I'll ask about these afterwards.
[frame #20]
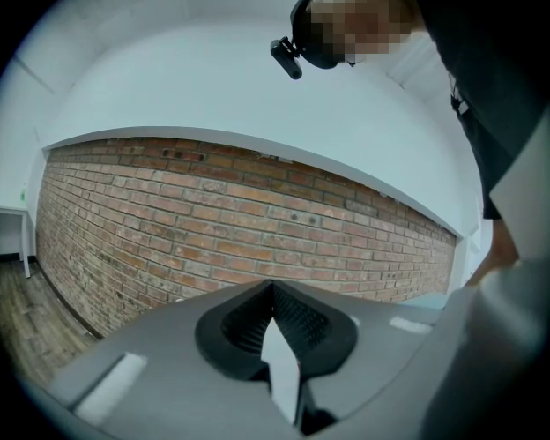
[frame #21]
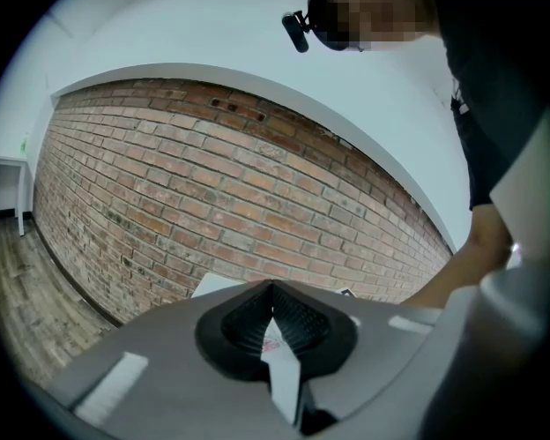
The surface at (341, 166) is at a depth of 494 millimeters.
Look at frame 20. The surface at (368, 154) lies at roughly 472 millimeters from the camera.
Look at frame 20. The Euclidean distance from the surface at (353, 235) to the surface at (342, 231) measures 76 millimeters.
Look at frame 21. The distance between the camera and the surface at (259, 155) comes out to 438 millimeters.
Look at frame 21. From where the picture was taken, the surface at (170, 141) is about 372 millimeters away.
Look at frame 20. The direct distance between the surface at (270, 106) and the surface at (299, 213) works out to 443 millimeters.
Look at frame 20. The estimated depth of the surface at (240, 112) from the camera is 385 millimeters.
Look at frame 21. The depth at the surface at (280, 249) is 492 millimeters.
